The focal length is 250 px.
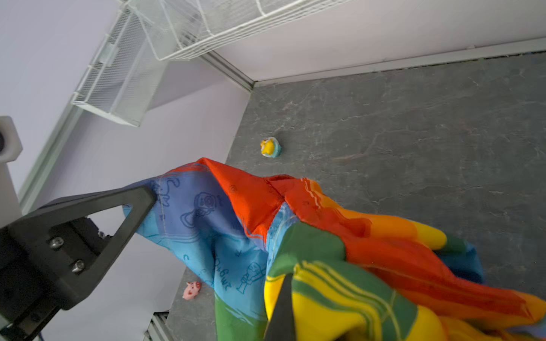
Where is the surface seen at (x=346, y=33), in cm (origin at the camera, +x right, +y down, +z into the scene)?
(15.4, -26.8, 48.9)

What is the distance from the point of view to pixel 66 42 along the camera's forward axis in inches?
23.22

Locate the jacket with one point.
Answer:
(325, 210)

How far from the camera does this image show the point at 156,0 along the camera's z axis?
54.6 cm

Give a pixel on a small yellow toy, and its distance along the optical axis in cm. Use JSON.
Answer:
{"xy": [270, 146], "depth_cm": 61.0}

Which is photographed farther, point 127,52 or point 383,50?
point 127,52

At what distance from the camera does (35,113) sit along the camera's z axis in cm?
58.1

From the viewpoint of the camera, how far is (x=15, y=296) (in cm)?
17.3

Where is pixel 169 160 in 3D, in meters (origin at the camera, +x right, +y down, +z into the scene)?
(-0.292, -0.032, 0.765)

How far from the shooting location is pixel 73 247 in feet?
0.633

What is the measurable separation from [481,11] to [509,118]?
155mm

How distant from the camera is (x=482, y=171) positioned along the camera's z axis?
12.95 inches

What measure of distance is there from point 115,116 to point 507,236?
68.1 centimetres

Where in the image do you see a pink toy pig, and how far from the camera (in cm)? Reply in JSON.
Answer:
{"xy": [191, 290], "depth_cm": 70.0}

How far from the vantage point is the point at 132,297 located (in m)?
0.773

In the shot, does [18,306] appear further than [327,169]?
No

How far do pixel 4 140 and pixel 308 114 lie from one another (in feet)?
1.684

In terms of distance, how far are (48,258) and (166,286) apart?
70.5cm

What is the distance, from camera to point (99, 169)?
2.209ft

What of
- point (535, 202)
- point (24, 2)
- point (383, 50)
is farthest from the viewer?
point (24, 2)
